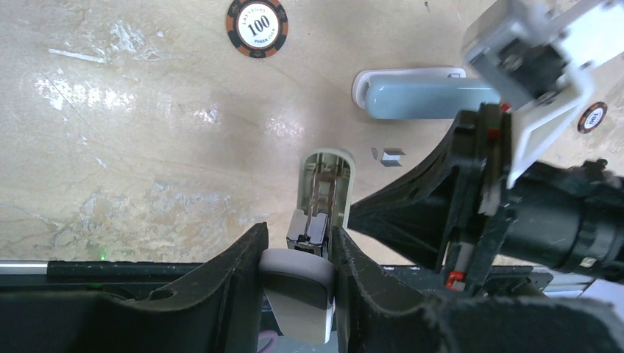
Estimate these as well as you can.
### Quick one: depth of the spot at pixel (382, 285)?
Approx. 7.9 cm

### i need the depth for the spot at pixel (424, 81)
Approx. 22.5 cm

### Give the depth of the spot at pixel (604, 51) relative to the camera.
Approx. 11.3 cm

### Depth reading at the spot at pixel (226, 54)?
Approx. 20.7 cm

